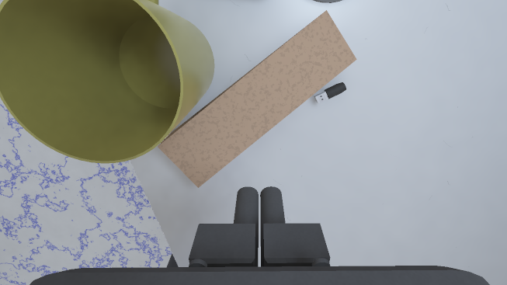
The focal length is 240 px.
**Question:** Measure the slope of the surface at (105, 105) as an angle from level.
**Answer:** about 89°

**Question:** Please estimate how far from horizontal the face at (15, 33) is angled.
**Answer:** about 90°

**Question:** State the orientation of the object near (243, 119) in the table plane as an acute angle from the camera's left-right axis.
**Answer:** about 38°

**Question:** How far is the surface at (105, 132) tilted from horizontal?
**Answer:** about 89°

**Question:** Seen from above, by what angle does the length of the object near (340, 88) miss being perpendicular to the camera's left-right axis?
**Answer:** about 64°

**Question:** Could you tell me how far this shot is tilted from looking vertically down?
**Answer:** about 22°

